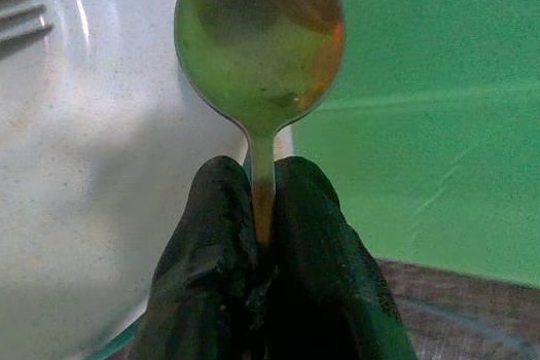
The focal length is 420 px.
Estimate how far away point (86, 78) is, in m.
0.14
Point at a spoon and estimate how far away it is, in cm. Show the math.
Pixel: (260, 27)
Edges: (202, 97), (343, 34)
Size in pixels = sqrt((343 - 202)**2 + (97 - 34)**2) = 154 px
Physical size ~ 4.3 cm
Distance from the camera = focal length * physical size / size in pixels = 420 * 4.3 / 154 = 11.7 cm
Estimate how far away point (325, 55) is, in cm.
11.3
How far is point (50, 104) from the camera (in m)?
0.14
